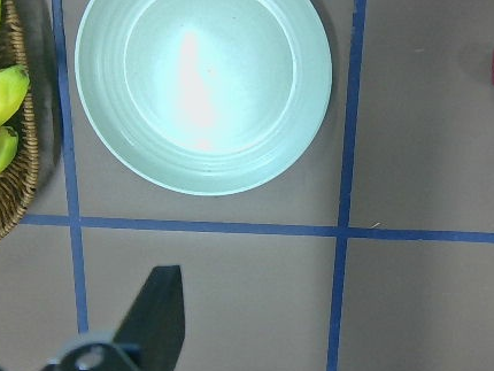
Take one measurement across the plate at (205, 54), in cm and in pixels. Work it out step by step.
Physical size ≈ 19.7 cm
Edge pixels: (75, 67), (331, 67)
Size in pixels = 331 - 75 = 256 px
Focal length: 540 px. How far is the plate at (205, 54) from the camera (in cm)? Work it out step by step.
Depth = focal length · physical size / size in pixels = 540 · 19.7 / 256 = 41.6 cm
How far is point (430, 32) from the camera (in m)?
0.43
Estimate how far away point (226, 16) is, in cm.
41.9
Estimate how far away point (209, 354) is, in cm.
51.6
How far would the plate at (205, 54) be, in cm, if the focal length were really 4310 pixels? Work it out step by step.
Depth = focal length · physical size / size in pixels = 4310 · 19.7 / 256 = 331.7 cm
